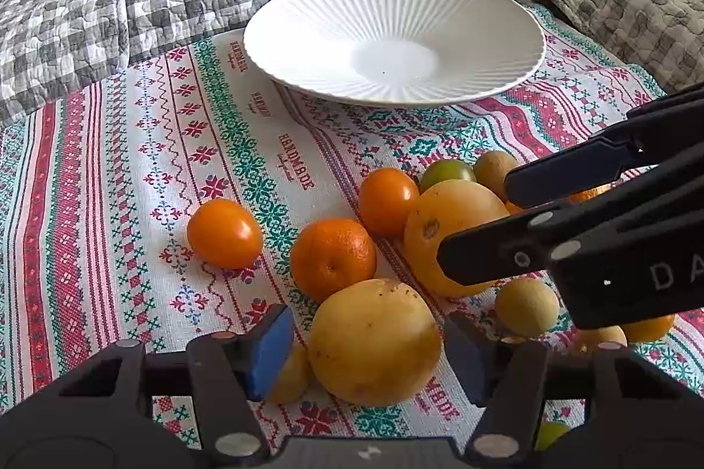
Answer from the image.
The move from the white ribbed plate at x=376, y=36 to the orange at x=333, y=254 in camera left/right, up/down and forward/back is 1 in left, 6 in down and 6 in back.
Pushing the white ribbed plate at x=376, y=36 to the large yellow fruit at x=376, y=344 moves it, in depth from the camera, closer
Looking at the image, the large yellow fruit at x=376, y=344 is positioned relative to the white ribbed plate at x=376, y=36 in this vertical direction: down.
